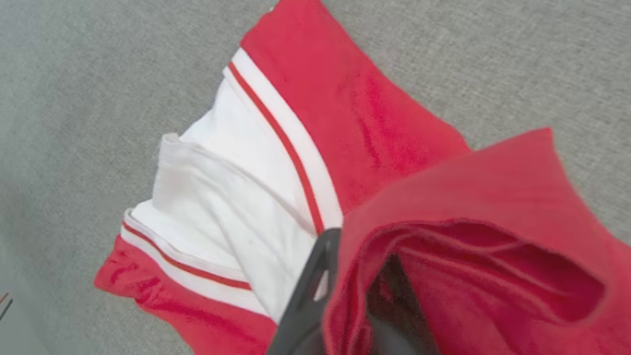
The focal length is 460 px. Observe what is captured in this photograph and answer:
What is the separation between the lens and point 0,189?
0.37m

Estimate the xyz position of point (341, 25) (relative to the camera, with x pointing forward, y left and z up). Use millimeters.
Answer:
(243, -14, 80)

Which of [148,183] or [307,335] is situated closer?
[307,335]

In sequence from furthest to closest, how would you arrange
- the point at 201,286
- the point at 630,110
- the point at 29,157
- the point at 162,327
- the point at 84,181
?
the point at 29,157
the point at 84,181
the point at 162,327
the point at 201,286
the point at 630,110

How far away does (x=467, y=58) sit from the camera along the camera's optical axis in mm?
207

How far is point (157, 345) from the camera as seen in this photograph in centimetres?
25.3

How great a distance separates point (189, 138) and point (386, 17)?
4.65 inches

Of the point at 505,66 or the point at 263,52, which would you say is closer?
the point at 505,66

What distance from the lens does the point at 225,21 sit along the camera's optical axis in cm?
28.3

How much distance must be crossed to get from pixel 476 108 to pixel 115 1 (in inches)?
10.98

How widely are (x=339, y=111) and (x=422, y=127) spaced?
0.04m

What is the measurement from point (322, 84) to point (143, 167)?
0.14 meters

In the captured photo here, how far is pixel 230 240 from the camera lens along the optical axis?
0.673 feet

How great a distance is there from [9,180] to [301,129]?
0.28m

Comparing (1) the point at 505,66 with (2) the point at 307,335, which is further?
(1) the point at 505,66

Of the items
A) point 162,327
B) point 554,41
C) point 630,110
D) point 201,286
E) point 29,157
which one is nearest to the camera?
point 630,110

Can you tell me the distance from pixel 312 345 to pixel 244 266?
0.13 m

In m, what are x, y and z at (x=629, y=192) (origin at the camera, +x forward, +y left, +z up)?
(0.164, -0.118, -0.006)

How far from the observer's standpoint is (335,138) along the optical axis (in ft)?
0.67

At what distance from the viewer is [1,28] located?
1.388 feet

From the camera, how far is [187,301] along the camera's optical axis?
22.3 cm

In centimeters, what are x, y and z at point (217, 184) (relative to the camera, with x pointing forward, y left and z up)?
(21.4, 4.6, -0.4)

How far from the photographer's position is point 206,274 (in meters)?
0.22
